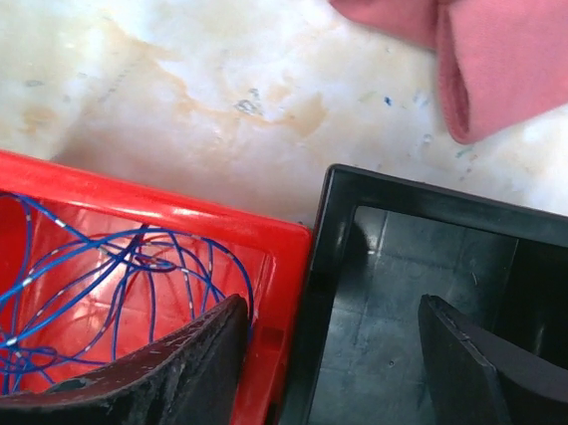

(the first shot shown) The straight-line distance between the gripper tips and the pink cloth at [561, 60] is 5.2 inches.
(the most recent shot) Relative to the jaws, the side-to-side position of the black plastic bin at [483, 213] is 1.7 inches right.
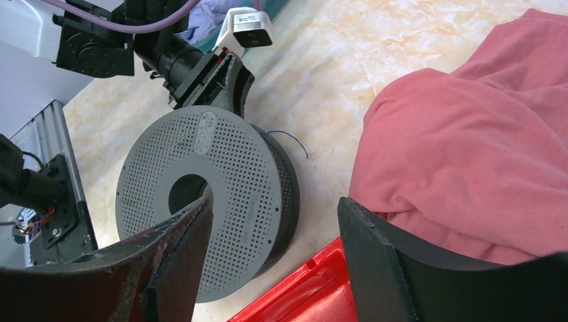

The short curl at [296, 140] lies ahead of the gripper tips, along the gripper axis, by 7.7 inches.
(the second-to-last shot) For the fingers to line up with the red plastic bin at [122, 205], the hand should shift 2.1 inches left.
